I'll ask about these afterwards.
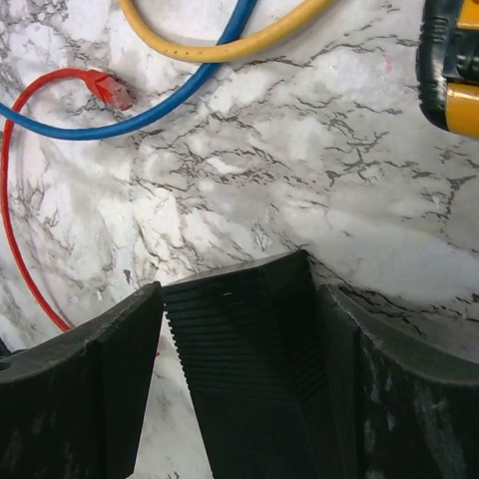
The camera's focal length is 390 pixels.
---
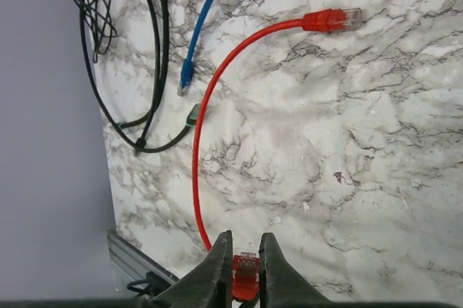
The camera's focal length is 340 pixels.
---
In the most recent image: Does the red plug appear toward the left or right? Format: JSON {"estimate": "right"}
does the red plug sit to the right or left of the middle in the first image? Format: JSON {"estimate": "left"}
